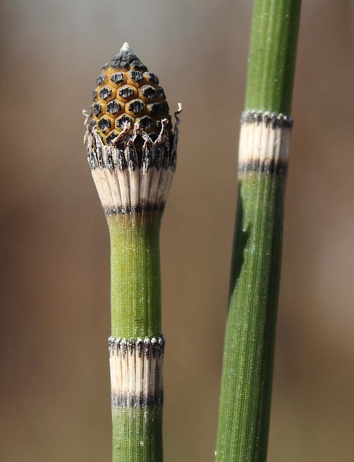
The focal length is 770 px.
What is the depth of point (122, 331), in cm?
8.3
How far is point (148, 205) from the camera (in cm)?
8.3
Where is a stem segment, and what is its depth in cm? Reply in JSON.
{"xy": [135, 275], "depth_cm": 8.3}
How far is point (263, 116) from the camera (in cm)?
8.7
